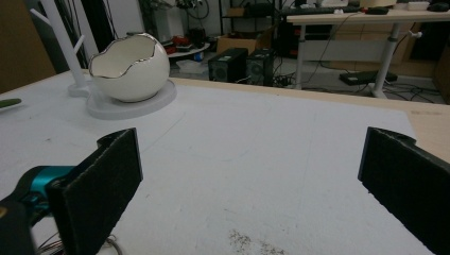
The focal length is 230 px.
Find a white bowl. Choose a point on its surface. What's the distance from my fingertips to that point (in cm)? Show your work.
Where the fingertips would meet: pixel (243, 140), depth ≈ 11.2 cm
White bowl: pixel (130, 68), depth ≈ 35.6 cm
Forward = object depth - fingertip depth = 35.6 - 11.2 = 24.4 cm
Right of the fingertips ≈ -15.6 cm
Down from the fingertips ≈ -9.7 cm
Total distance = sqrt(forward^2 + right^2 + down^2) = sqrt(24.4^2 + (-15.6)^2 + (-9.7)^2) = 30.5 cm
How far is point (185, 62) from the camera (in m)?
2.92
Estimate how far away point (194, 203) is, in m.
0.23
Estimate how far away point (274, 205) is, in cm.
22.0
